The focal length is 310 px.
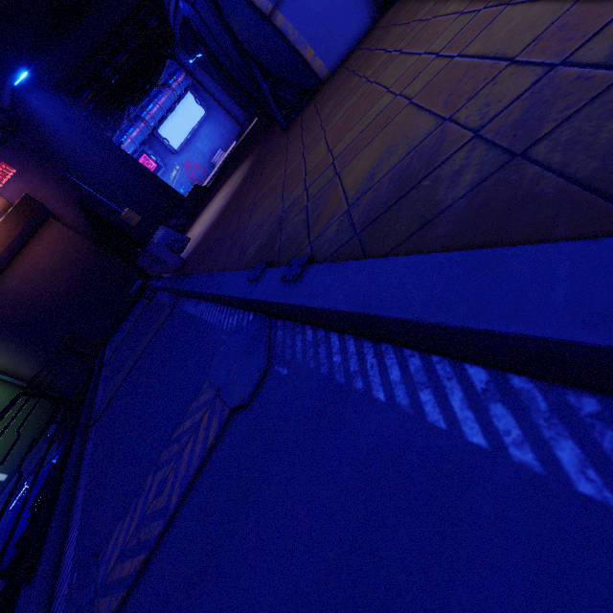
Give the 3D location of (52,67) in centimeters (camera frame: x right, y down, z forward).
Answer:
(-1337, -1256, 1611)

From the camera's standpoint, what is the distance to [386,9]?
259 inches

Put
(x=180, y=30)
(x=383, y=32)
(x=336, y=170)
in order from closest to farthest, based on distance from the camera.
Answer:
(x=336, y=170) < (x=383, y=32) < (x=180, y=30)

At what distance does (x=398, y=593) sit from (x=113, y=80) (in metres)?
28.0

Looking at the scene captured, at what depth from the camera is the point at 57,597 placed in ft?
9.31

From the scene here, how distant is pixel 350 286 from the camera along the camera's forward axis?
180 cm

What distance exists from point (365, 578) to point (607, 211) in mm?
1465

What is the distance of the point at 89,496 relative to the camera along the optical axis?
149 inches

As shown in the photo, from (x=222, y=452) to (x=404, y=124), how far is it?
9.65 ft

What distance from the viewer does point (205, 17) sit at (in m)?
7.03

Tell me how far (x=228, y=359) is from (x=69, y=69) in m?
24.1

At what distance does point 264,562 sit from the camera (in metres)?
1.38

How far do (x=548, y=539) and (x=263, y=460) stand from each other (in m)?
1.33

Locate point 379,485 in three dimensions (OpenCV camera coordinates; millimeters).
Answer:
(282, 688, 1181)

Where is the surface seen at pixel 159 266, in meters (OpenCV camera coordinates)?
(-4.88, -1.32, 10.16)

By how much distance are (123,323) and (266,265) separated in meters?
14.0

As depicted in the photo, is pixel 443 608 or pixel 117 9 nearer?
pixel 443 608

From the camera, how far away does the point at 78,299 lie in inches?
558

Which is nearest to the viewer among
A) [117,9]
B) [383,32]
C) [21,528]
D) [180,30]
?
[383,32]

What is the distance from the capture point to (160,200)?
60.1 ft

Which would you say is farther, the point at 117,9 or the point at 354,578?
the point at 117,9

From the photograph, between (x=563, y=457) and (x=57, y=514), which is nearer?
(x=563, y=457)

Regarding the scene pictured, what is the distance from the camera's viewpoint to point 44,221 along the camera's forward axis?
13352mm
